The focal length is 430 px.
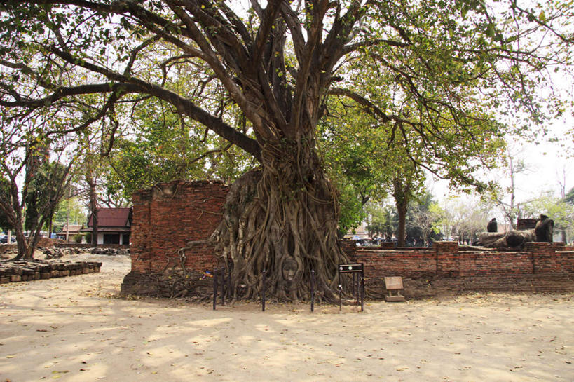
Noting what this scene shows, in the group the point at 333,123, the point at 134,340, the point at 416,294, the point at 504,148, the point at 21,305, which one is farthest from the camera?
the point at 333,123

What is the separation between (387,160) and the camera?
13.8 metres

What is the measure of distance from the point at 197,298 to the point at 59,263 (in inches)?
321

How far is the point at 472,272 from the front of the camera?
10.8 meters

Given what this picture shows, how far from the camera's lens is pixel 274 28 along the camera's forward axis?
10.4 meters

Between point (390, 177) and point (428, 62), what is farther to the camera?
point (390, 177)

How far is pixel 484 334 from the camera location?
20.8ft

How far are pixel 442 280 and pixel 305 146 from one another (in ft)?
16.1

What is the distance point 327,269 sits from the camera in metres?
9.98

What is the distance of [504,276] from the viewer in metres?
11.0

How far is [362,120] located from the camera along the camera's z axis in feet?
45.0

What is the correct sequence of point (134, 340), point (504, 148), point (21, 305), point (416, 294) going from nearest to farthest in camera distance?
point (134, 340) → point (21, 305) → point (416, 294) → point (504, 148)

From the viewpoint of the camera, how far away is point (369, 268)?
1075cm

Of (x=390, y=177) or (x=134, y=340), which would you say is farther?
(x=390, y=177)

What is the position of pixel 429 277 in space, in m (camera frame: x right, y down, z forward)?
(3.61, 2.18, 10.75)

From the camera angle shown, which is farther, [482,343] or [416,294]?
[416,294]

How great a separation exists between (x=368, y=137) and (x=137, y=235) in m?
8.82

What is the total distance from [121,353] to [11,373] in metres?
1.11

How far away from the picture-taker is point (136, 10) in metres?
7.36

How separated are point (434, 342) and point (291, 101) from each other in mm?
6787

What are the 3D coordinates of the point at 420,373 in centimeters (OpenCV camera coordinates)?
(138, 189, 439)

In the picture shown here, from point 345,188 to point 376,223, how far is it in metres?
27.2

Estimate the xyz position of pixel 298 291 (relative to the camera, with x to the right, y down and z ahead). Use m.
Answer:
(0.26, 2.19, 9.21)
